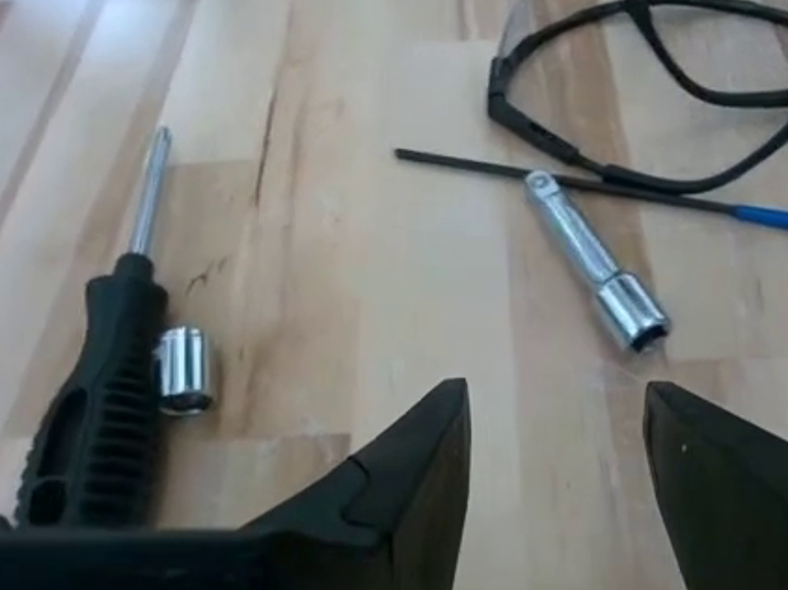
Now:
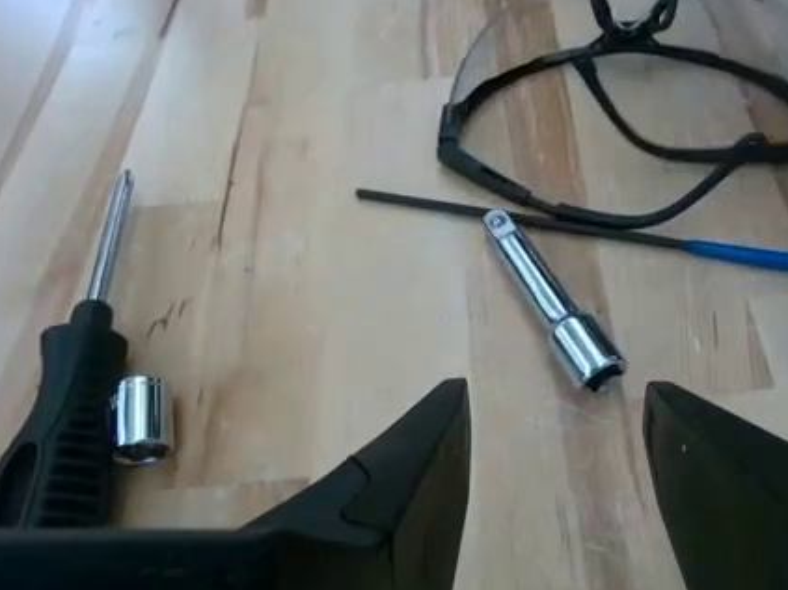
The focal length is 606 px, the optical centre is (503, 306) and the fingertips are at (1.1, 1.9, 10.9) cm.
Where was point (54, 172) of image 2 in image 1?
[90, 128]
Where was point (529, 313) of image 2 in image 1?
[573, 273]
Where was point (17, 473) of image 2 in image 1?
[68, 419]
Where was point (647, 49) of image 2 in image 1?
[686, 0]
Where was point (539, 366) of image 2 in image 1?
[583, 325]
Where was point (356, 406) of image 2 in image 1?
[398, 365]
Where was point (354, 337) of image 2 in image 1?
[395, 297]
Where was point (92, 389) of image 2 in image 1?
[135, 341]
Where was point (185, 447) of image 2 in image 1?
[227, 400]
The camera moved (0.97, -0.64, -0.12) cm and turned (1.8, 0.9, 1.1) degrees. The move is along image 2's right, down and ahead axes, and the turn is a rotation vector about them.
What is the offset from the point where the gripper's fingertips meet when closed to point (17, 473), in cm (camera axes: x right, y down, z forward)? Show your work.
Same point in image 1: (68, 419)
Lens distortion: small
With the camera's turn undone = (68, 419) rotated by (-1.8, -0.9, -1.1) degrees = (53, 449)
Parallax in x = 53 − 17 = 36 px
Pixels from centre = 53 − 503 = -450 px
Depth = (focal length × move right − pixels from centre × move ahead) / parallax = (606 × 0.97 − (-450) × (-0.12)) / 36 = (587.82 − 54) / 36 = 533.82 / 36 = 14.8 cm
Right of the camera ≈ -12.0 cm
Down from the camera ≈ 4.2 cm
Offset = (right, down, depth) − fingertips = (-12.0, 4.2, 14.8) − (1.1, 1.9, 10.9) = (-13.1, 2.3, 3.9) cm
Between the fingers? no
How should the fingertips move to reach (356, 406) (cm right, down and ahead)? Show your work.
Same point in image 1: (398, 365)
Lens distortion: small
With the camera's turn undone = (398, 365) rotated by (-1.8, -0.9, -1.1) degrees = (389, 387)
Parallax in x = 389 − 356 = 33 px
Pixels from centre = 389 − 503 = -114 px
Depth = (focal length × move right − pixels from centre × move ahead) / parallax = (606 × 0.97 − (-114) × (-0.12)) / 33 = (587.82 − 13.68) / 33 = 574.14 / 33 = 17.4 cm
Right of the camera = (x − centre x) × depth / focal length = (356 − 503) × 17.4 / 606 = -4.2 cm
Down from the camera = (y − centre y) × depth / focal length = (406 − 306) × 17.4 / 606 = 2.9 cm
Offset = (right, down, depth) − fingertips = (-4.2, 2.9, 17.4) − (1.1, 1.9, 10.9) = (-5.3, 1.0, 6.5) cm
Between the fingers? no
